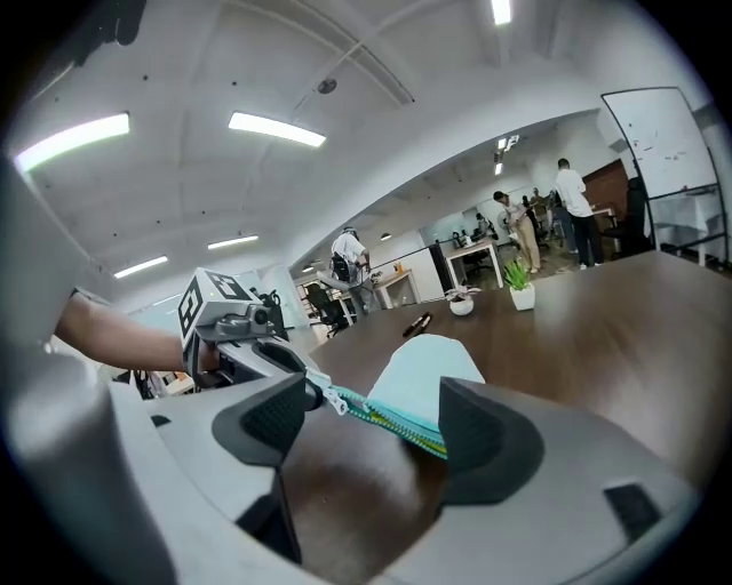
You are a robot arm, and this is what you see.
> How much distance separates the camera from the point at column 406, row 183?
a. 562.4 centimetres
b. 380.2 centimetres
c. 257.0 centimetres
c. 257.0 centimetres
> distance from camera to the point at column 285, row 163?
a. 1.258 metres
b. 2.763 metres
b. 2.763 metres
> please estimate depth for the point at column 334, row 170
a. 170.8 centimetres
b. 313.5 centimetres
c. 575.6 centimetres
b. 313.5 centimetres
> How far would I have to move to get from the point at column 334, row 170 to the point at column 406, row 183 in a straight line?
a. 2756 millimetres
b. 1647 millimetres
b. 1647 millimetres
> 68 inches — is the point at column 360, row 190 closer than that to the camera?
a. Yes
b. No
b. No
